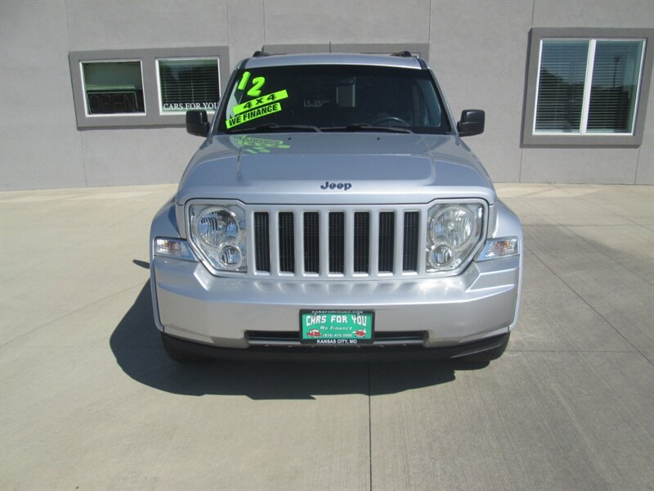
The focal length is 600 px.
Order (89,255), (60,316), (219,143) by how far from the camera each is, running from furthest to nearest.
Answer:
(89,255)
(60,316)
(219,143)

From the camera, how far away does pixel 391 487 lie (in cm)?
283

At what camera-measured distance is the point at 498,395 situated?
3.63m

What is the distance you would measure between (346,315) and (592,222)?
6017 millimetres

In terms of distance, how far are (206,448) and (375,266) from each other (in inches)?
51.3

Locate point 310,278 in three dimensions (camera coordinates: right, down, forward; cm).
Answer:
(-9, 18, 319)

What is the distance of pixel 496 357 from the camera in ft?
12.5

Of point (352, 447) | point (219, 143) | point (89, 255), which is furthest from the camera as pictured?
point (89, 255)

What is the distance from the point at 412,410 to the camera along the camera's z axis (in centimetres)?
347

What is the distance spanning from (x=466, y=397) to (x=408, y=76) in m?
2.57

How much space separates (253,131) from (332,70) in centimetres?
89

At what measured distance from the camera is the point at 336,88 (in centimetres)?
463

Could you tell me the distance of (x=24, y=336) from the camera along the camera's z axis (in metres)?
4.56

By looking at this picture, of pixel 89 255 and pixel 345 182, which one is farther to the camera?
pixel 89 255

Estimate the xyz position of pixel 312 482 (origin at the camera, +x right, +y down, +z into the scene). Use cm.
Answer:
(-7, 114, 287)

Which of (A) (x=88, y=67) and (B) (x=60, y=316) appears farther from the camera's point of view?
(A) (x=88, y=67)

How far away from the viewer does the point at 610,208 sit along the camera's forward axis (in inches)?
350

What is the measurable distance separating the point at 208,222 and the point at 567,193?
26.9 feet

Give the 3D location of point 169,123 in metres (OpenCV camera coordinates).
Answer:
(-2.80, -2.16, 10.66)

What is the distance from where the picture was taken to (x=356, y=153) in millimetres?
3584

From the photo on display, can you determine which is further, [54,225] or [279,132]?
[54,225]

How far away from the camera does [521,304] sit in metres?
5.11

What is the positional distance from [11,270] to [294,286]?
4.31m
